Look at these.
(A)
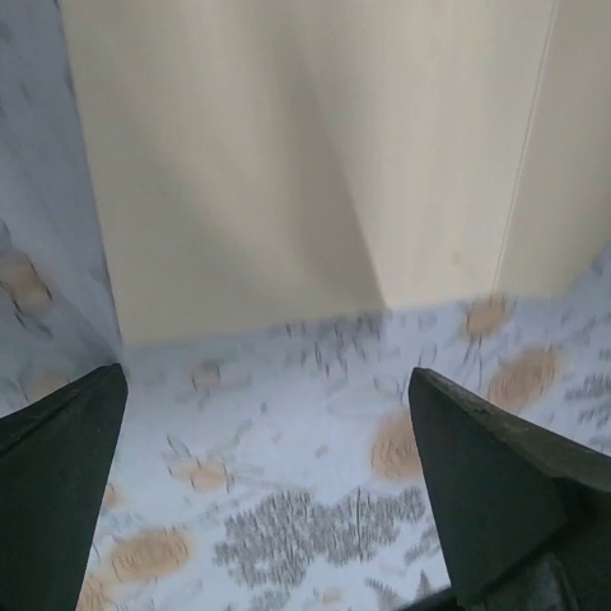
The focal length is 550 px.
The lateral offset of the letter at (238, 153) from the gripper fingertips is 0.005 m to the left.
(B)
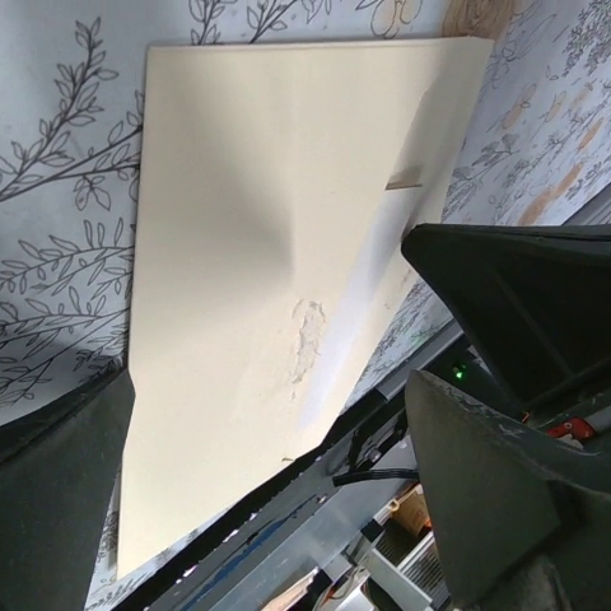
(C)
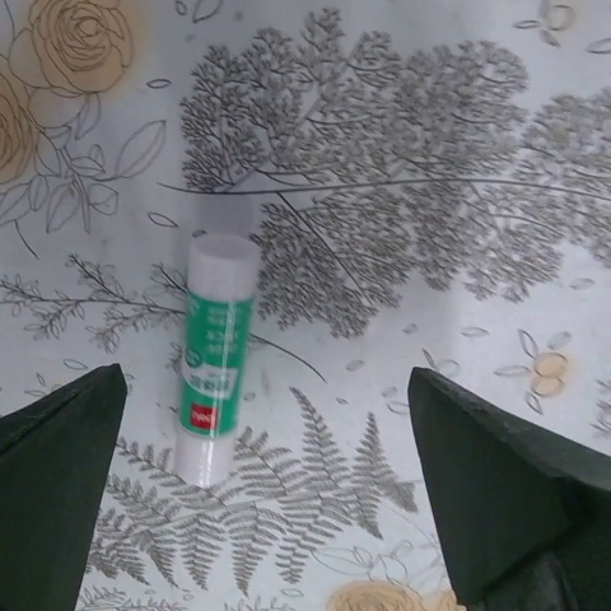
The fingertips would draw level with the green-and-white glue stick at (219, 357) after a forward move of 0.009 m.
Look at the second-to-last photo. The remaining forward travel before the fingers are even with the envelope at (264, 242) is 0.033 m.
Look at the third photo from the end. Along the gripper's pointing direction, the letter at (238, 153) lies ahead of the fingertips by 0.028 m.
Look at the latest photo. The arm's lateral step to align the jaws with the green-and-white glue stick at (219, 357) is 0.013 m to the left.
